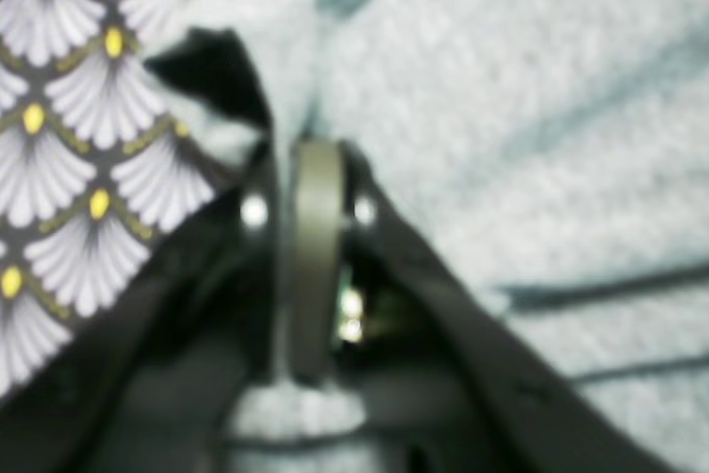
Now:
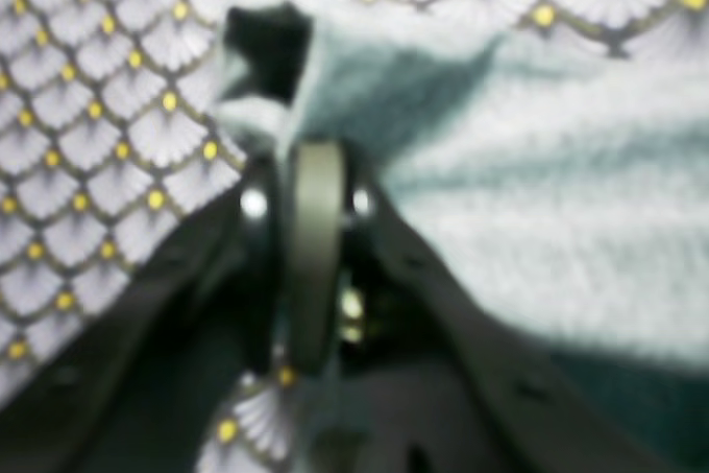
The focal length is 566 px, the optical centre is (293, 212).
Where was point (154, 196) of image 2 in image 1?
[3, 280]
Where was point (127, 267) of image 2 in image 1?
out of view
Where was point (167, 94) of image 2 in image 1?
[18, 113]
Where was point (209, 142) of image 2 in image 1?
[85, 197]
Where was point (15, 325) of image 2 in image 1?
out of view
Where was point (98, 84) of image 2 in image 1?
out of view
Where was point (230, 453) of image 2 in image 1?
out of view
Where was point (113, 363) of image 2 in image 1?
on the gripper
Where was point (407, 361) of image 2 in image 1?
on the gripper
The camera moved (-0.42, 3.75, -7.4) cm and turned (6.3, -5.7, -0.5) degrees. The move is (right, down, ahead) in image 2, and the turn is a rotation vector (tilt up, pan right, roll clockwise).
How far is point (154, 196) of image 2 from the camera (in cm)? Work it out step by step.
Match in image 1: (3, 280)
Lens distortion: small
Corrected for the turn = (3, 280) rotated by (-6.3, 5.7, 0.5) degrees = (65, 338)
Disparity in y = 338 − 196 = 142 px
Pixels from centre = 338 − 212 = 126 px
Depth = (focal length × move down − pixels from centre × move ahead) ÷ disparity = (566 × 3.75 − 126 × (-7.4)) ÷ 142 = (2122.5 − (-932.4)) ÷ 142 = 3054.9 ÷ 142 = 21.5 cm
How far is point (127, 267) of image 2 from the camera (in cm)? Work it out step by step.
Match in image 1: out of view, so can't triangulate
Depth by eye ≈ 21.2 cm
